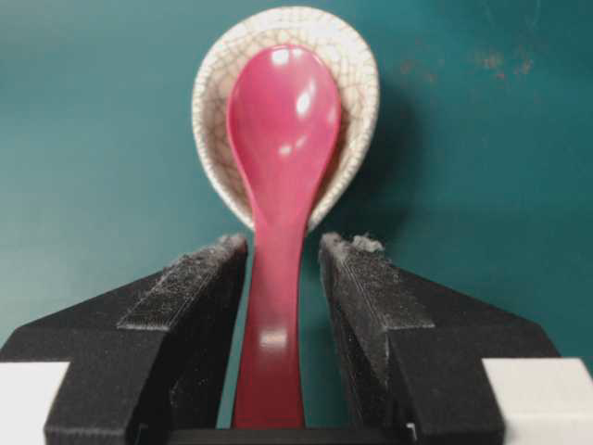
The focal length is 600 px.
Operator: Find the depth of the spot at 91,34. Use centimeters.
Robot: 26.5 centimeters
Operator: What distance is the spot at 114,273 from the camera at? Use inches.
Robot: 8.1 inches
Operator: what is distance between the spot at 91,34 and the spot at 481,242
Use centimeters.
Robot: 18.8 centimeters
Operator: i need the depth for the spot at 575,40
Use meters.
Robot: 0.231 meters
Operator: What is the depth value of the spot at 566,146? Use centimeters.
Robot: 20.9 centimeters
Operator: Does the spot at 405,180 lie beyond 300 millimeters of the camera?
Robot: no
